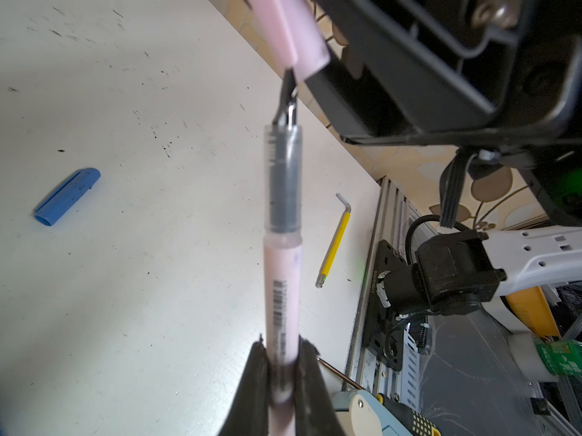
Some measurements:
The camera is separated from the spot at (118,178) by 23.4 cm.
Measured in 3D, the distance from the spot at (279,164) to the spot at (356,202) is 44.0 cm.
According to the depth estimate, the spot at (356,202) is 48.2 cm from the camera.
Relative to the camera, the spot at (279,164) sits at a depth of 6.2 cm.
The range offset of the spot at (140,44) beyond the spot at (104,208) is 10.8 cm.
